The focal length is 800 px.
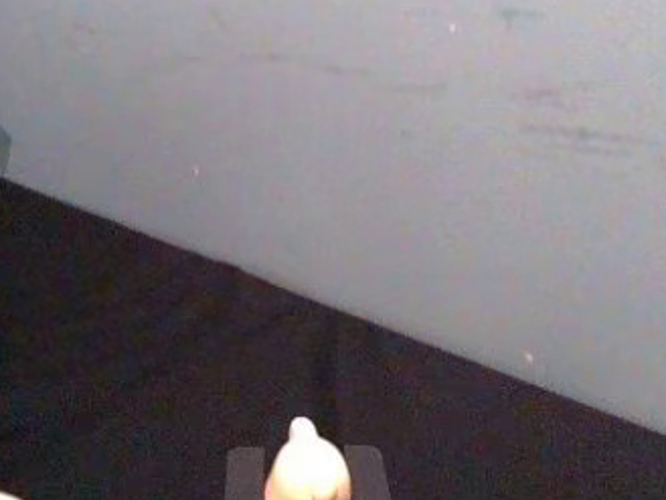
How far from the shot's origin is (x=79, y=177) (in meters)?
0.75

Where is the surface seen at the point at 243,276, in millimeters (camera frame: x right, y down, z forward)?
(-70, 20, 622)

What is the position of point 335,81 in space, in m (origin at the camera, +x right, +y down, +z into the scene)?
(0.001, -0.106, 0.500)

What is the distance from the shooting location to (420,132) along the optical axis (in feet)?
1.55

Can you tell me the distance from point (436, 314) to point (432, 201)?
0.08m

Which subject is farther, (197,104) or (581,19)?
(197,104)

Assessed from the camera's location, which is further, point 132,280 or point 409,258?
point 132,280

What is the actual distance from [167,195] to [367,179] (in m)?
0.23

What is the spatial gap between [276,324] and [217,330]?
41 mm

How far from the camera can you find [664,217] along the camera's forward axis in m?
0.40

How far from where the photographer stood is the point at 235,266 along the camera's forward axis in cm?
64.5

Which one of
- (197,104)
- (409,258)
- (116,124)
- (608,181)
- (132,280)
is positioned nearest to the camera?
(608,181)

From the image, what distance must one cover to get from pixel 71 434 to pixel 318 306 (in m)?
0.19

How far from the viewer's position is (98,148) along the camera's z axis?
0.71 meters

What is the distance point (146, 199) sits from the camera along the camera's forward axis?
69.5 cm

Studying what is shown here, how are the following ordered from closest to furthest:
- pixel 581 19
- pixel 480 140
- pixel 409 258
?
pixel 581 19
pixel 480 140
pixel 409 258

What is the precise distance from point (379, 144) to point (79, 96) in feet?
1.08

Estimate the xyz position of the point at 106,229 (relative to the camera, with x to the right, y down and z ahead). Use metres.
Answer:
(-0.208, -0.019, 0.718)

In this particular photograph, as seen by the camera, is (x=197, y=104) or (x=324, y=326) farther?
(x=197, y=104)

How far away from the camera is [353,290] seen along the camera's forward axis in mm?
570

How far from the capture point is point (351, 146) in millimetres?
515

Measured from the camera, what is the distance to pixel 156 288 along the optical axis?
2.019ft

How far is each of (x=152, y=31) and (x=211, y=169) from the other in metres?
0.11
